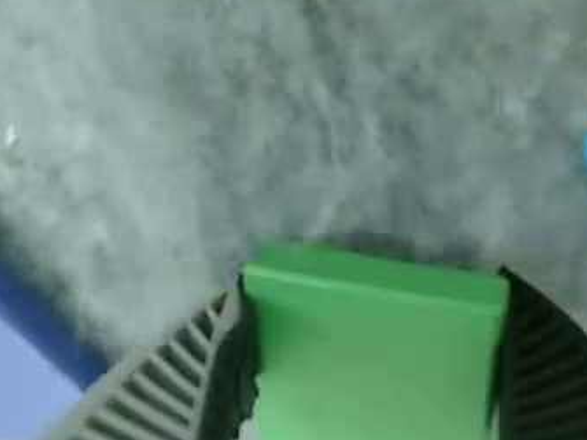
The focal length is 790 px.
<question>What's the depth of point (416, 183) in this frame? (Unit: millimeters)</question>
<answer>104</answer>
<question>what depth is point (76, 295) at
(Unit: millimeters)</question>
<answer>114</answer>
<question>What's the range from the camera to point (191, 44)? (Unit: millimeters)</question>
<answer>97</answer>
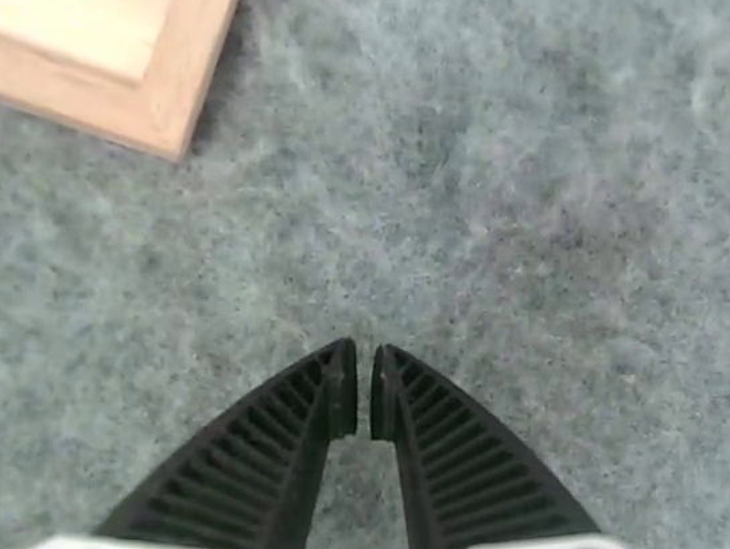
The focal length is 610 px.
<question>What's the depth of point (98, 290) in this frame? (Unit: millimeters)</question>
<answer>126</answer>
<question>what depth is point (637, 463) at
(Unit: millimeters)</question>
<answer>155</answer>
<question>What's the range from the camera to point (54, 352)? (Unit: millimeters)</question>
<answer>125</answer>
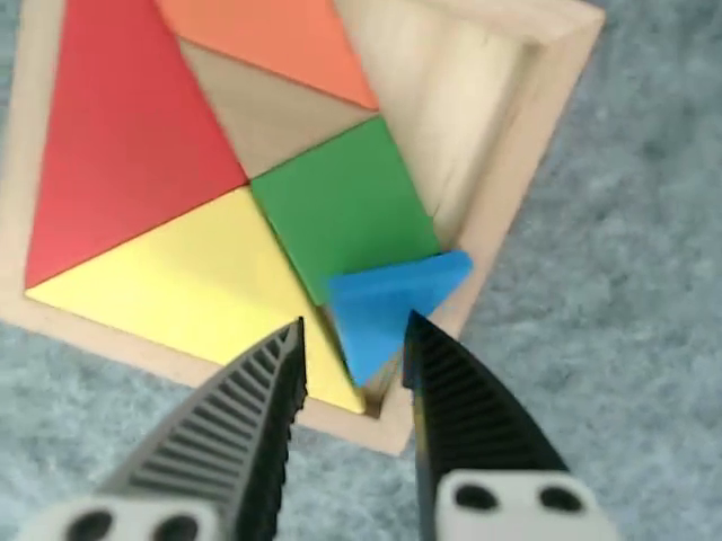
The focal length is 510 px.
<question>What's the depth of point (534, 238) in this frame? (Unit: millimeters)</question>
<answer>115</answer>
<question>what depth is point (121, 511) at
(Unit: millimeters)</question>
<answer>70</answer>
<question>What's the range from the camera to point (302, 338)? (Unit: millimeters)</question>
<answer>115</answer>
